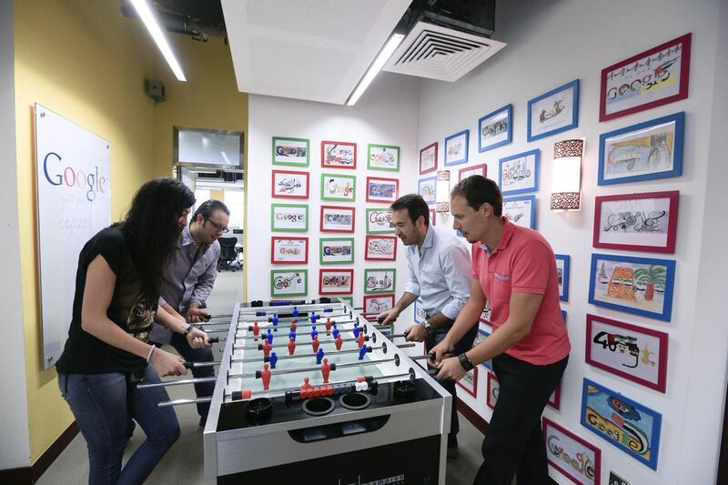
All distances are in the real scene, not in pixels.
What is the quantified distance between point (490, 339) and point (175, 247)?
1476mm

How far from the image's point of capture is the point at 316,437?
1.09 metres

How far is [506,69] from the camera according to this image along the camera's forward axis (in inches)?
98.0

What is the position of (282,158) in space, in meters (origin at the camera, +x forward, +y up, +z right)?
(3.52, 0.89, -0.86)

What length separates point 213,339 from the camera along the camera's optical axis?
1.92 metres

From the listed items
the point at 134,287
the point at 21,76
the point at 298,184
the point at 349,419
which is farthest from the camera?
the point at 298,184

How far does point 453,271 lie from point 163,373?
1.67 m

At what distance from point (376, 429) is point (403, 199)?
61.1 inches

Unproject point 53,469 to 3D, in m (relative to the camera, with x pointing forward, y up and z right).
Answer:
(2.14, -1.47, -2.00)

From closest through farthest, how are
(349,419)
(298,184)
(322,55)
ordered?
(349,419) < (322,55) < (298,184)

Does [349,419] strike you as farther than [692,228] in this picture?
No

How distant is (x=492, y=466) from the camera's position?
63.9 inches

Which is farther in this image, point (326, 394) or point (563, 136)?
point (563, 136)

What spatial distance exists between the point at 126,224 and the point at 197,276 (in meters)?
1.25

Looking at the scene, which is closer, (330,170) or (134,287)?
(134,287)

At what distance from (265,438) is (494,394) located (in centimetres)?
209

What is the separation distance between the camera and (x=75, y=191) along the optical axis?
2.38 metres

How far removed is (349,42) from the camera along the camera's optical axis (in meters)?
2.29

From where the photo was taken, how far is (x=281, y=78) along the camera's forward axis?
292 centimetres

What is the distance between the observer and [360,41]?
7.48ft

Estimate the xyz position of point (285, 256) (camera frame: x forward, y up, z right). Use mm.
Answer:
(3598, -148, -853)

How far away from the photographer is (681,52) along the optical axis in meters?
1.43

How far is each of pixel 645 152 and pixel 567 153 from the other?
0.37 metres
